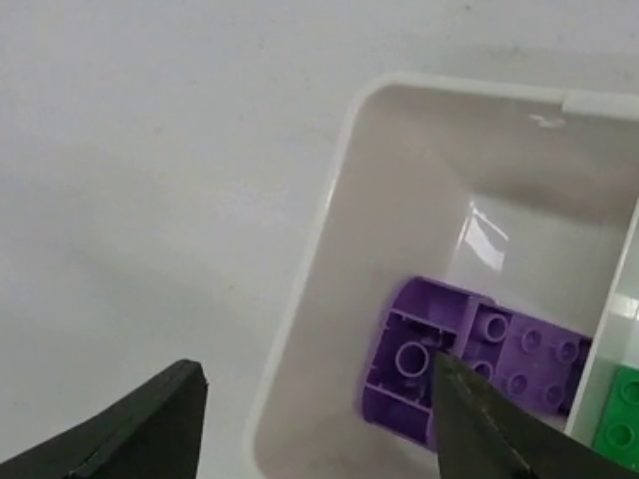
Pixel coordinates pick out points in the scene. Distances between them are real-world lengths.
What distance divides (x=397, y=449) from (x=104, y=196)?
243 millimetres

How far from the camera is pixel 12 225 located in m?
0.461

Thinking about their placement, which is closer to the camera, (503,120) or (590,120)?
(590,120)

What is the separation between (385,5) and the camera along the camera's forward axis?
0.342 metres

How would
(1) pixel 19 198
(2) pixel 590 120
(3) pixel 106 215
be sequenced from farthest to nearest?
1. (1) pixel 19 198
2. (3) pixel 106 215
3. (2) pixel 590 120

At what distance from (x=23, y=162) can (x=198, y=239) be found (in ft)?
0.579

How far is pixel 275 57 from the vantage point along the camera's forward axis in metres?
0.372

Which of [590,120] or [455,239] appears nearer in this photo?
[590,120]

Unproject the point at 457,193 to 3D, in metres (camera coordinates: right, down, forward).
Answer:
(0.059, -0.019, 0.286)

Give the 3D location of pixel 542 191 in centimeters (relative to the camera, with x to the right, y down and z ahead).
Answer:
(8.7, -1.8, 26.1)

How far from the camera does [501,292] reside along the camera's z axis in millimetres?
277

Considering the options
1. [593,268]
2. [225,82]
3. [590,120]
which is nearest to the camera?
[590,120]

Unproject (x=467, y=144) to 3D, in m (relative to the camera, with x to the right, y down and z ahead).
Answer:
(0.053, -0.034, 0.241)

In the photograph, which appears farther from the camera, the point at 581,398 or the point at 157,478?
the point at 581,398

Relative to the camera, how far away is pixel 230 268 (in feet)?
1.169

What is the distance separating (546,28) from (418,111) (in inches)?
4.14

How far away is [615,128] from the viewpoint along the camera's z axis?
186mm

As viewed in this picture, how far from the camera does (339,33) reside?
35.3 cm

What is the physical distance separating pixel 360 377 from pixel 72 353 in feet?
0.723

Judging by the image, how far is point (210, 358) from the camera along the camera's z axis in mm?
350

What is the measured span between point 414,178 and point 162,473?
0.168 meters

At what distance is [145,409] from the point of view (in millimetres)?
110

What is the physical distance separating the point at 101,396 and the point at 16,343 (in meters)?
0.088
